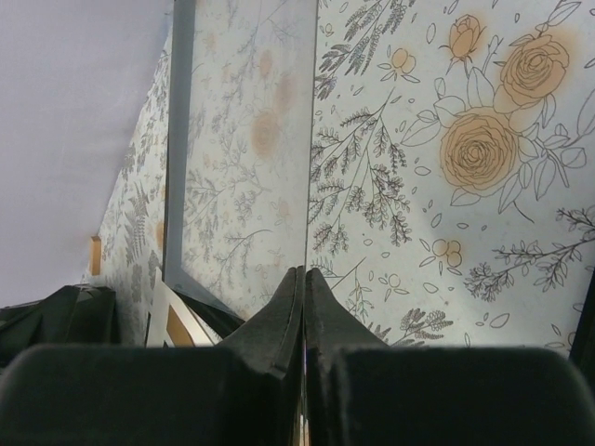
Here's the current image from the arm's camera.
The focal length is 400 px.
**checking depth order, pixel (50, 38) or pixel (157, 378) nearer the camera? Reply in plain English.**
Pixel (157, 378) is nearer the lens.

**Depth reading at pixel (524, 286) (millimetres)? Reply in plain English.**
I'd estimate 175 millimetres.

**Less than 1300 millimetres from the camera: is that where pixel (154, 263) is? Answer yes or no.**
Yes.

**How far is pixel (337, 196) from me, looking through this camera (millimetres)? Reply in plain English.**
The depth is 267 millimetres.

**How far apart, point to point, are pixel (337, 196) and pixel (337, 229) (millimetres)? Reply in plain English.**
Looks like 22 millimetres.

